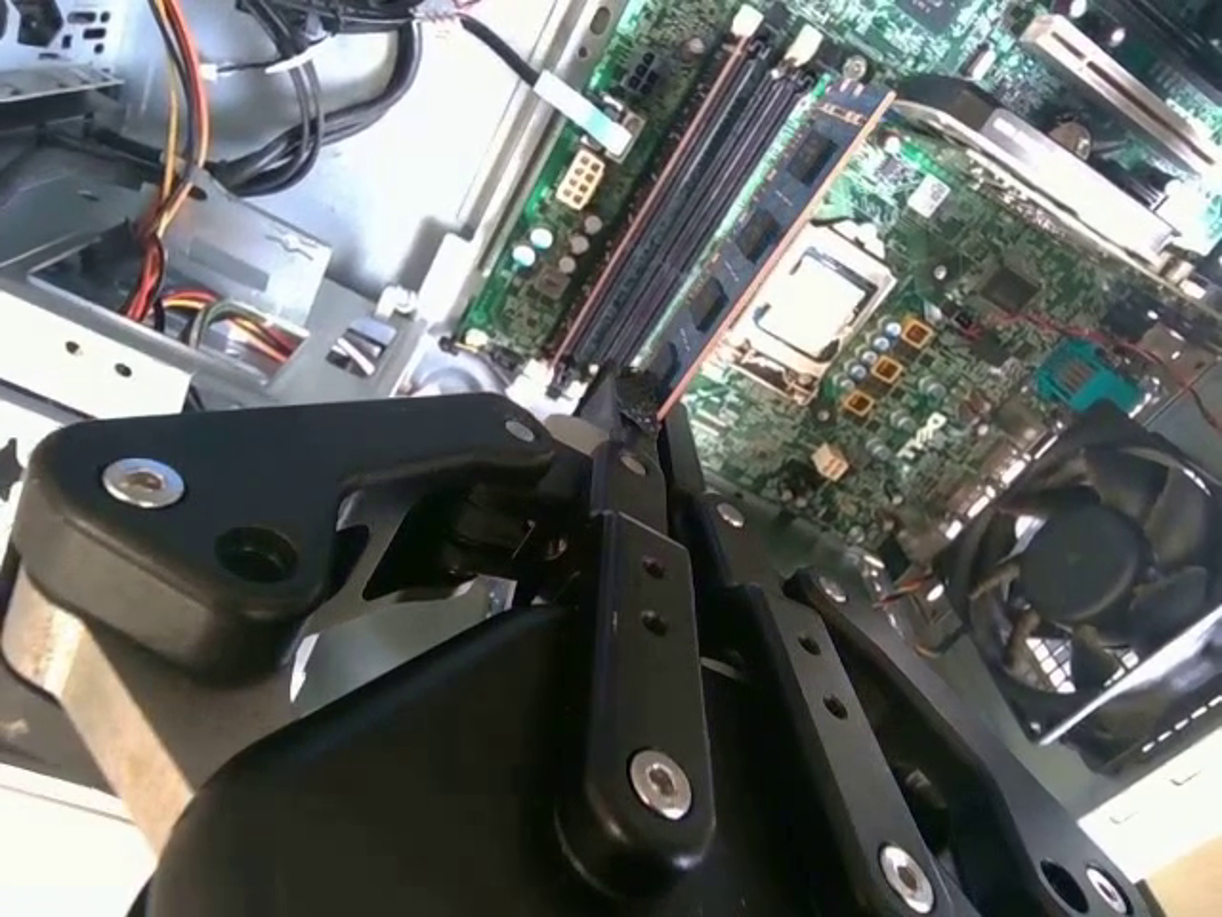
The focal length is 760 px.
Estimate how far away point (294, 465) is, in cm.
8.2
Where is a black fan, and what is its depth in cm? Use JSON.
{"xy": [1096, 575], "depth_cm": 24.7}
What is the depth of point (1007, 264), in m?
0.300
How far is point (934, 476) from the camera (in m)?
0.353
